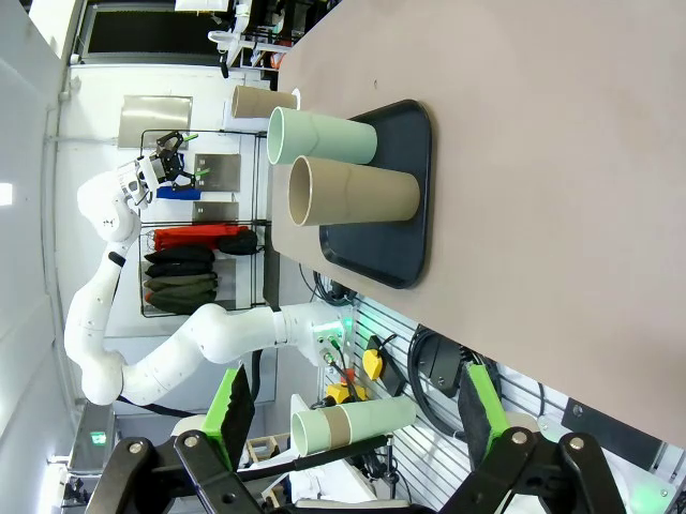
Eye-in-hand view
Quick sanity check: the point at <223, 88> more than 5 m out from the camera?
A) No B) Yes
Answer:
A)
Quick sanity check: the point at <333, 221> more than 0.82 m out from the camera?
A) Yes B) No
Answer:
B)
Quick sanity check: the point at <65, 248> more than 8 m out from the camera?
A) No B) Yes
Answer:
A)
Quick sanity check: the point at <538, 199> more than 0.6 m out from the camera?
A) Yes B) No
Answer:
B)
